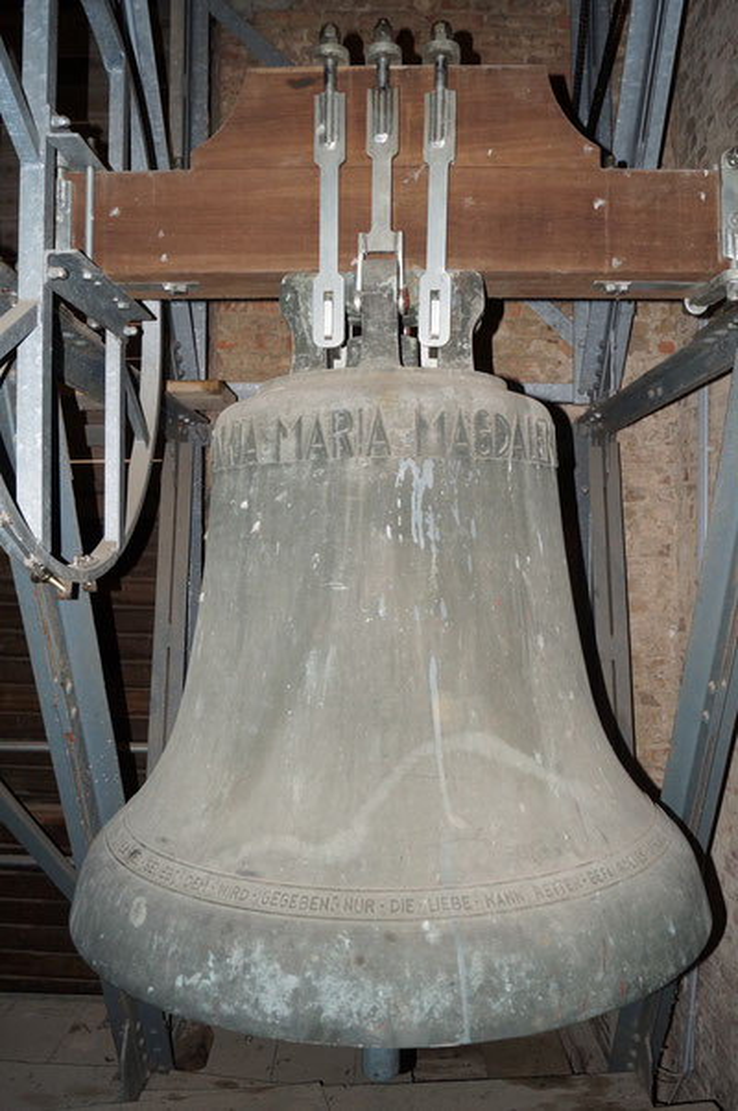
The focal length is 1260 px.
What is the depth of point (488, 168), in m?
2.015
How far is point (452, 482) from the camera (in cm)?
181.5
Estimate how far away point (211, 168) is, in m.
2.077
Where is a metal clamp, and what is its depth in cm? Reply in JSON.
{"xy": [438, 189], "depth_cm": 190.8}
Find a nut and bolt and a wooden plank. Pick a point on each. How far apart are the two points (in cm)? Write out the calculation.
Nut and bolt: at (382, 52), depth ≈ 186.3 cm
Wooden plank: at (493, 200), depth ≈ 201.9 cm
Gap in the image plane ≈ 25.0 cm
Depth gap = 201.9 − 186.3 = 15.6 cm
Distance = √(gap in the image plane² + depth gap²) = √(25.0² + 15.6²) = 29.5 cm
